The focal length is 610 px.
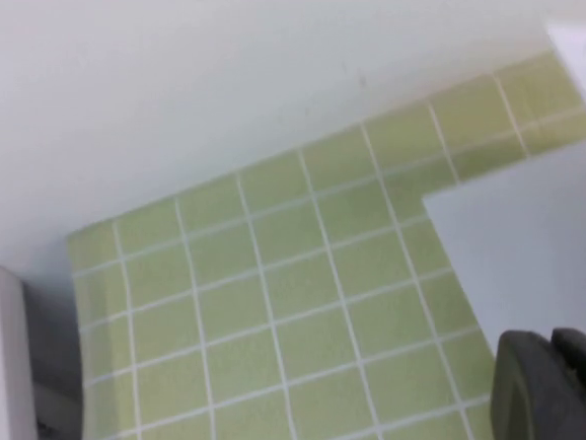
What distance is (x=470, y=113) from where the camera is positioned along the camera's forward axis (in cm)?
46.4

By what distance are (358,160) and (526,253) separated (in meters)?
0.150

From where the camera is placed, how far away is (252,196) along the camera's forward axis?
0.481m

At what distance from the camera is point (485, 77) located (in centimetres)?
45.1

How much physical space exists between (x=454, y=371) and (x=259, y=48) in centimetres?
23.2

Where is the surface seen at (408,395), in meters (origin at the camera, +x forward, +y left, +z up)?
(0.377, -0.071, -0.108)

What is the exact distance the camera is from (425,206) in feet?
1.431

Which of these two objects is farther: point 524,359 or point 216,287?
point 216,287

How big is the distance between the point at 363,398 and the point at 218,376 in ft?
0.327

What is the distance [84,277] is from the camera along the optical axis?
0.485m

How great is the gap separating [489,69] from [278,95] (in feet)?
0.508

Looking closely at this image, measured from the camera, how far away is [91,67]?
36.0 centimetres

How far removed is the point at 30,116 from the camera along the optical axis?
38.1 cm

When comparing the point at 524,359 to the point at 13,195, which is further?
the point at 13,195

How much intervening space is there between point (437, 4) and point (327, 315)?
0.695 feet

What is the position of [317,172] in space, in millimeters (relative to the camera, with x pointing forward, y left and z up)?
(476, -19, 37)

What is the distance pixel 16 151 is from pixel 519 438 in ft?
1.259

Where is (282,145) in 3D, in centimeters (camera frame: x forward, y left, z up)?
(45.7, 0.8, 5.6)

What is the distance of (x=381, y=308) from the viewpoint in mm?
409

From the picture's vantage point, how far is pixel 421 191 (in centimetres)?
44.6

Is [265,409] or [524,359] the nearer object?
[524,359]
